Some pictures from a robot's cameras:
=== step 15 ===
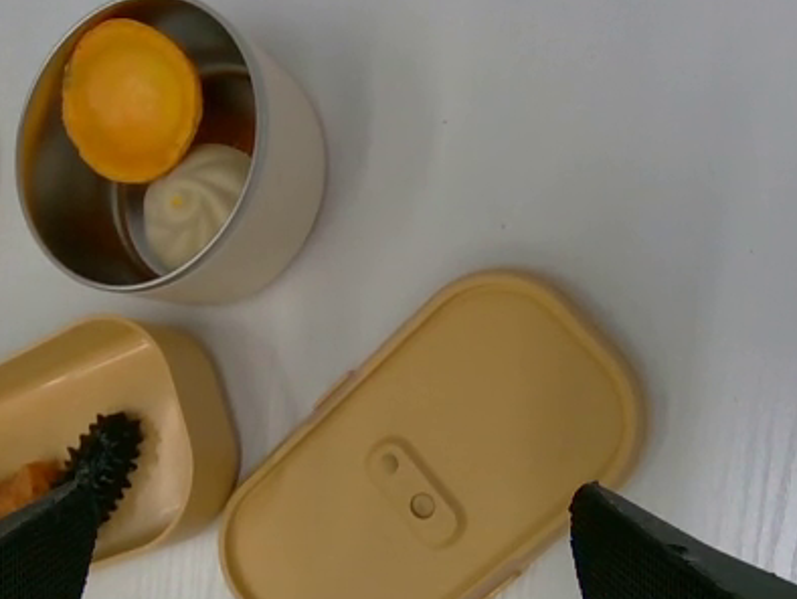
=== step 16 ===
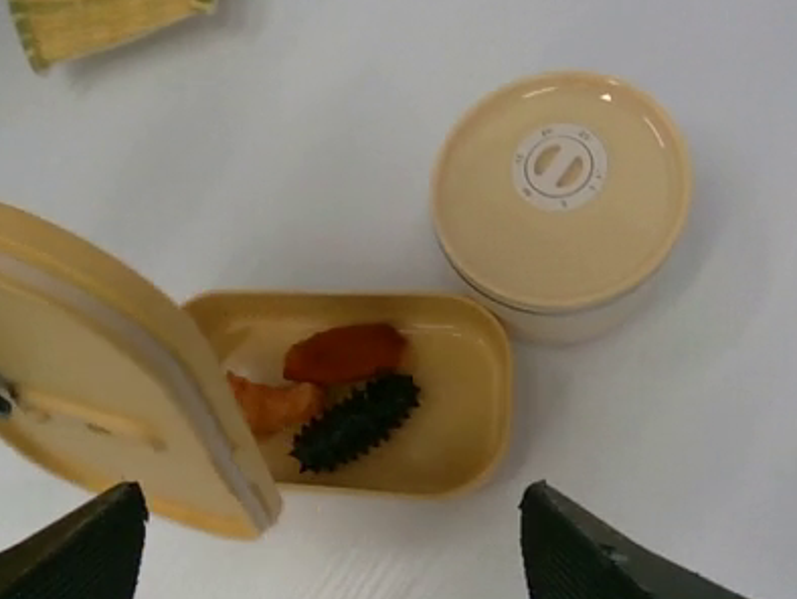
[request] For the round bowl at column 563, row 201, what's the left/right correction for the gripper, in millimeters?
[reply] Right by 102 mm.
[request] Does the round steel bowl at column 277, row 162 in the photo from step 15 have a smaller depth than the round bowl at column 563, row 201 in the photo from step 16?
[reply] Yes.
